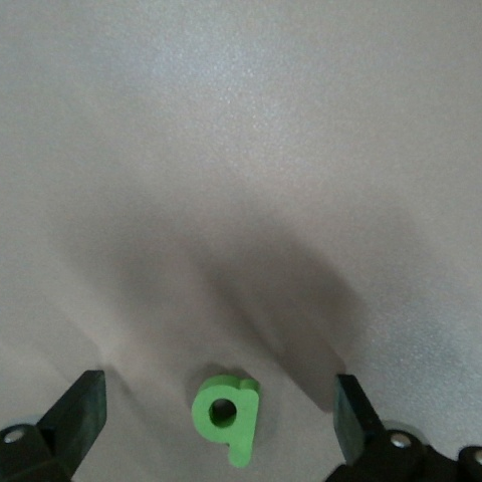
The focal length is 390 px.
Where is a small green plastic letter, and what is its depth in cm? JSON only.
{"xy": [227, 399], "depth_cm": 15.0}
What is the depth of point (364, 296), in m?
0.14
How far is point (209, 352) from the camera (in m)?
0.15
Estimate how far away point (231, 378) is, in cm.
14.7
